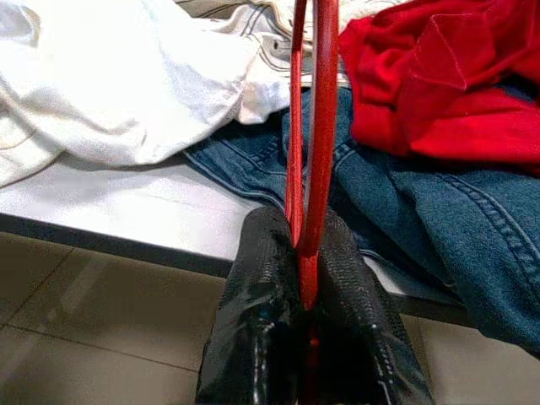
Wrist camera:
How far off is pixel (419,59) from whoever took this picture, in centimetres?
19.2 centimetres.
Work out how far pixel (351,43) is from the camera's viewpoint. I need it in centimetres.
28.0 centimetres.
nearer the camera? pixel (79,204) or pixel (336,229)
Pixel (336,229).
